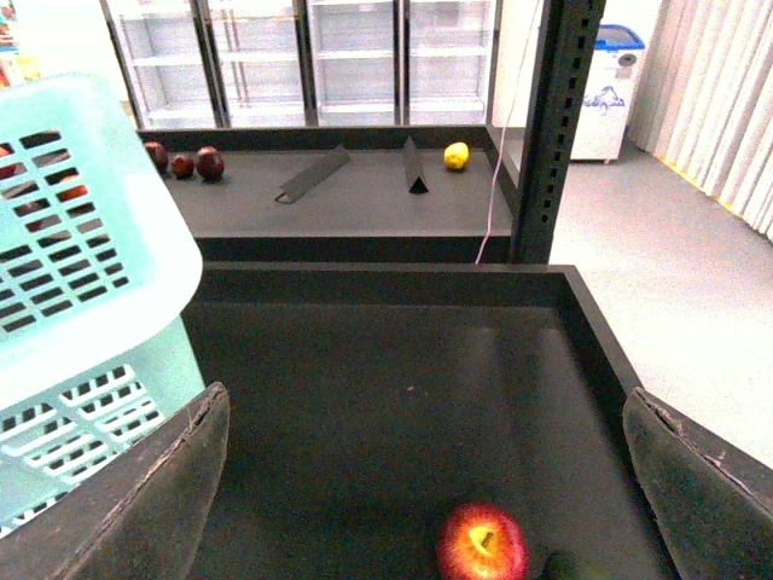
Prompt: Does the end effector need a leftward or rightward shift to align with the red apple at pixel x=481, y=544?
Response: Right.

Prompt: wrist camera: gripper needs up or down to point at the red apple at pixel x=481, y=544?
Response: Down.

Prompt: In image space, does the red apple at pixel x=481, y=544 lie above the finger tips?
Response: No.

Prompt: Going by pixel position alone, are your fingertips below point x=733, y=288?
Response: Yes.

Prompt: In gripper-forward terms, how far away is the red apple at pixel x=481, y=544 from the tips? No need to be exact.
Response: About 18 centimetres.

